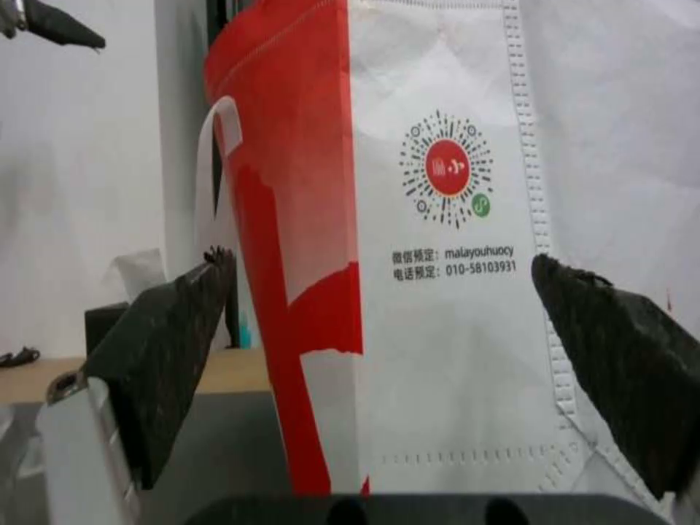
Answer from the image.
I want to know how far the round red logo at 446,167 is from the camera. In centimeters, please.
17.7 centimeters or so.
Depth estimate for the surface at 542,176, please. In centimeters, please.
Its depth is about 17.9 centimeters.
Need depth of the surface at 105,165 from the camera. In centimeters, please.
Somewhere near 83.7 centimeters.
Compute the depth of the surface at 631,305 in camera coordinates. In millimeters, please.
Approximately 87 millimeters.
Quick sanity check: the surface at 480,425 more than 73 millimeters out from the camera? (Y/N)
Y
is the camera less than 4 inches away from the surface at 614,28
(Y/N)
N
